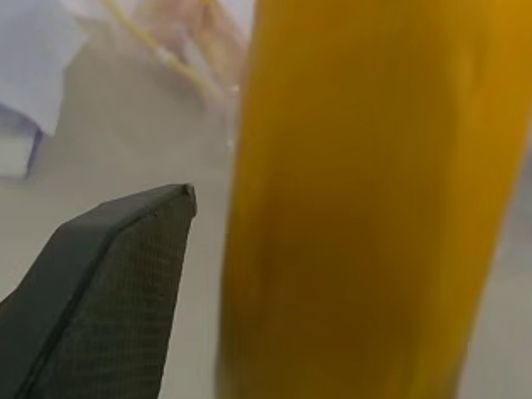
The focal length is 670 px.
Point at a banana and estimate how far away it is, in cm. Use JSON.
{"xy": [409, 154], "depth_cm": 6.6}
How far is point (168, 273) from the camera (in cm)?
8.9
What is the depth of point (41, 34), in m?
0.394
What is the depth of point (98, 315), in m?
0.068
